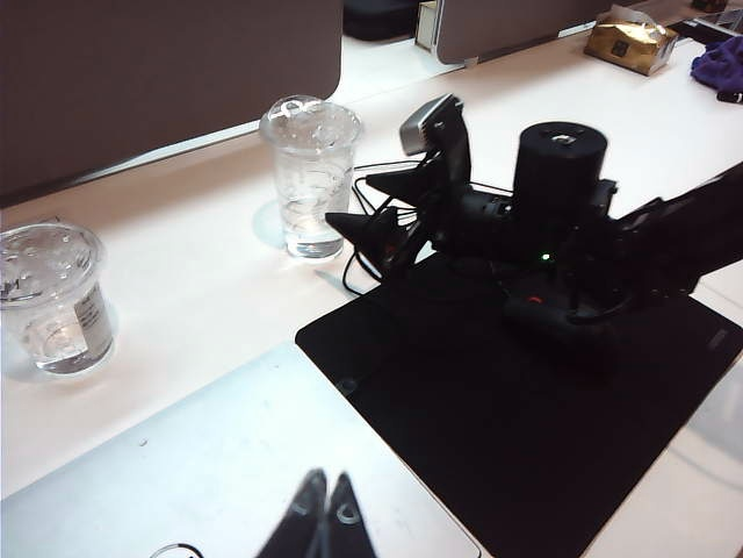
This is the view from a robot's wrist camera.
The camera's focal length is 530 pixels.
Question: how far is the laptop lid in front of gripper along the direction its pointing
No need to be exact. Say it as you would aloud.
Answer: two hundred one millimetres

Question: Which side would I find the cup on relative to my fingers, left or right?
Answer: left

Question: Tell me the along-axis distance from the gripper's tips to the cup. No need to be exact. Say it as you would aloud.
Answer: four hundred millimetres

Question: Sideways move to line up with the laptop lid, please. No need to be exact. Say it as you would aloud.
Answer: one hundred fifteen millimetres to the left

